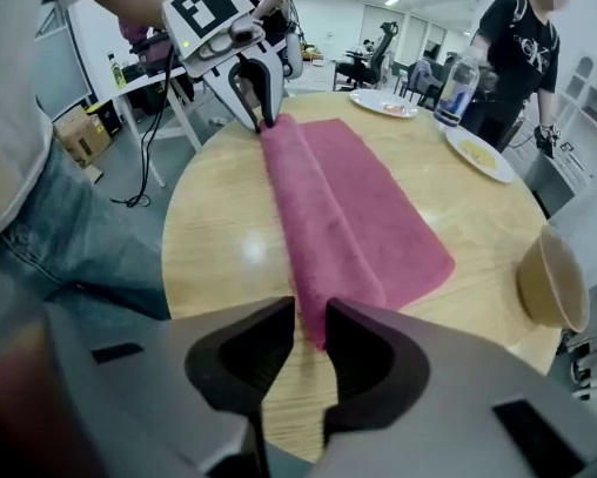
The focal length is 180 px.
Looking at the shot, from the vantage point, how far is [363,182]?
0.179 metres

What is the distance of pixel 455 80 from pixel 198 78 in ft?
1.411

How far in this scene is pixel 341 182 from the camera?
7.05 inches

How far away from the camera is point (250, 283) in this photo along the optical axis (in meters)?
0.134

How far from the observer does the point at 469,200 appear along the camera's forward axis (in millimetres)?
163

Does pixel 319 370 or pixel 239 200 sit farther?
pixel 239 200

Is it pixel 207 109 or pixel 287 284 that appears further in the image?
pixel 207 109

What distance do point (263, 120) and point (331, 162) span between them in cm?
12.8

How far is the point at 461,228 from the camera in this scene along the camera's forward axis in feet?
0.479

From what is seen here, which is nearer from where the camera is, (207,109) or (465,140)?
(465,140)

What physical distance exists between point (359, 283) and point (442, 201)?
0.145 metres

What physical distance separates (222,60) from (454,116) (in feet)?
1.373

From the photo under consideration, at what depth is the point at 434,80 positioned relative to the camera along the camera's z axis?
100.0 cm

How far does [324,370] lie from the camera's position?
0.342ft

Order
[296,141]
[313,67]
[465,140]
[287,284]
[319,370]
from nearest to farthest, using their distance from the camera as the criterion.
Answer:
[319,370] < [287,284] < [296,141] < [465,140] < [313,67]

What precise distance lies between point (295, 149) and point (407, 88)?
233.3 centimetres

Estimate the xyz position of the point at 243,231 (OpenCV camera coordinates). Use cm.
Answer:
(-4.9, -0.6, 15.6)

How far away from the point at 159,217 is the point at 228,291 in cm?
136.5

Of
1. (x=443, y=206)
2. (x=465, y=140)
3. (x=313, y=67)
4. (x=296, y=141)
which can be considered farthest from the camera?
(x=313, y=67)

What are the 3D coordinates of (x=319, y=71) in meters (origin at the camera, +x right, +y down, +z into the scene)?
(0.414, -3.905, 3.005)

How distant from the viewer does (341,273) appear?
0.134 meters

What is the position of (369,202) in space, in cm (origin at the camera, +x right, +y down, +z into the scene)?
(7.1, -3.6, 16.5)

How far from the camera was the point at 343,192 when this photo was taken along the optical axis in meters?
0.172
